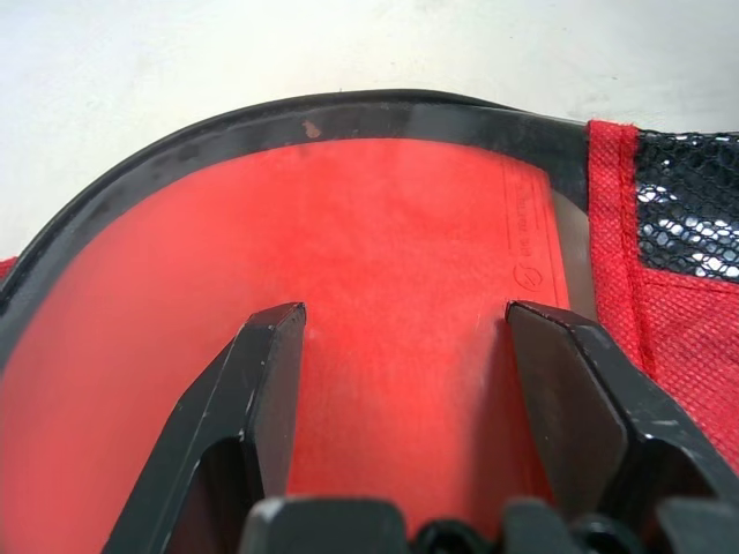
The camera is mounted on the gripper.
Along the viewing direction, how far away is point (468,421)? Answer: Close to 3.8in.
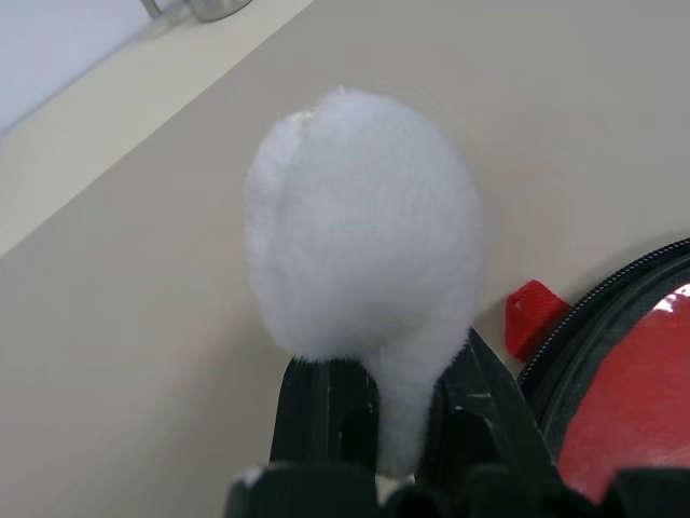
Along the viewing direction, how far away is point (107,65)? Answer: Close to 19.7in.
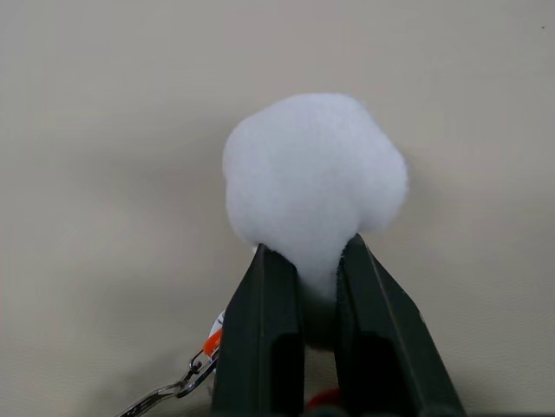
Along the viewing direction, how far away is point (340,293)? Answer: Close to 2.6in.
